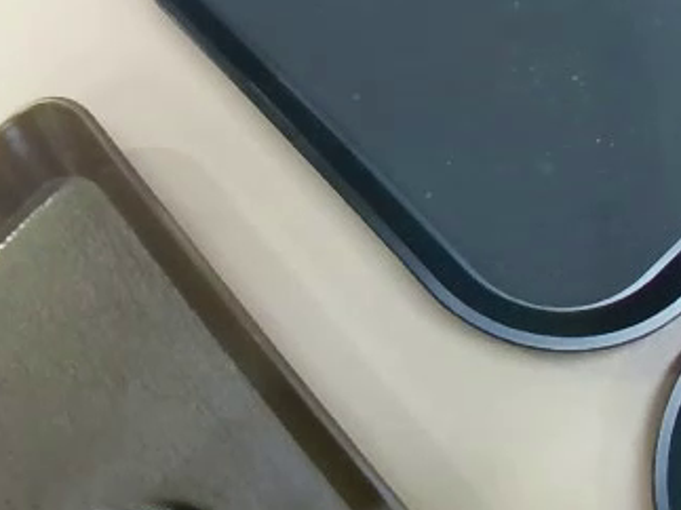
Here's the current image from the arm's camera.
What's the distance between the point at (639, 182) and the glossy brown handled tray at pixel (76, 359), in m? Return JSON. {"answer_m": 0.209}
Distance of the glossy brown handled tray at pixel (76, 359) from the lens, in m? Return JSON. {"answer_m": 0.266}
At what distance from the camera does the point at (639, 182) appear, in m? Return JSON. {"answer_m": 0.243}
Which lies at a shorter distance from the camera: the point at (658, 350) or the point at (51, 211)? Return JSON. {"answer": "point at (658, 350)"}
